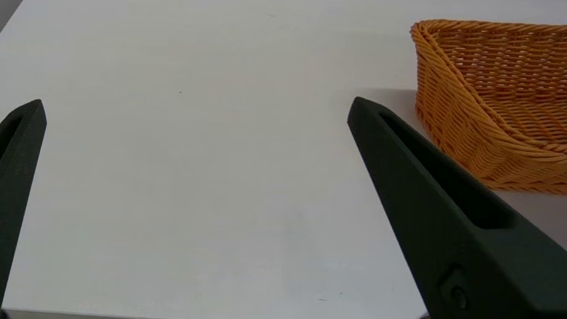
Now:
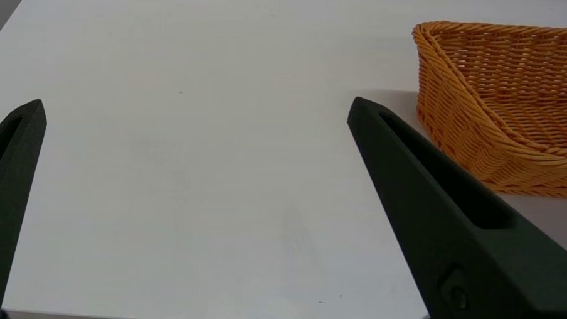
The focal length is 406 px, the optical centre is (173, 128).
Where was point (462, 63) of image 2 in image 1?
[460, 61]
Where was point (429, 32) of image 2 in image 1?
[427, 31]
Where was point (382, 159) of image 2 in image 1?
on the gripper
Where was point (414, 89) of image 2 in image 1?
[413, 87]
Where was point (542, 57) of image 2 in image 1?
[540, 54]
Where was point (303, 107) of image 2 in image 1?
[303, 106]
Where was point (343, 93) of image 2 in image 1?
[341, 93]
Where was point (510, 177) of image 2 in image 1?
[509, 174]
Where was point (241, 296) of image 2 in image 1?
[242, 294]
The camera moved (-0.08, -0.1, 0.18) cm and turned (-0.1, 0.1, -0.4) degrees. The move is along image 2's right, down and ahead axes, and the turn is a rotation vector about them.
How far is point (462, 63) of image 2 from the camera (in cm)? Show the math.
Match in image 1: (460, 61)
Lens distortion: small
Without the rotation = (460, 61) rotated by (0.1, -0.1, 0.4) degrees = (459, 62)
Disparity in x = 459 − 462 = -3 px, too small to triangulate
Depth ≈ 44.2 cm
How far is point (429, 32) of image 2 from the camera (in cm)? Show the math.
Match in image 1: (427, 31)
Lens distortion: small
Without the rotation = (427, 31) rotated by (0.1, -0.1, 0.4) degrees = (427, 32)
Disparity in x = 427 − 429 = -2 px, too small to triangulate
Depth ≈ 40.2 cm
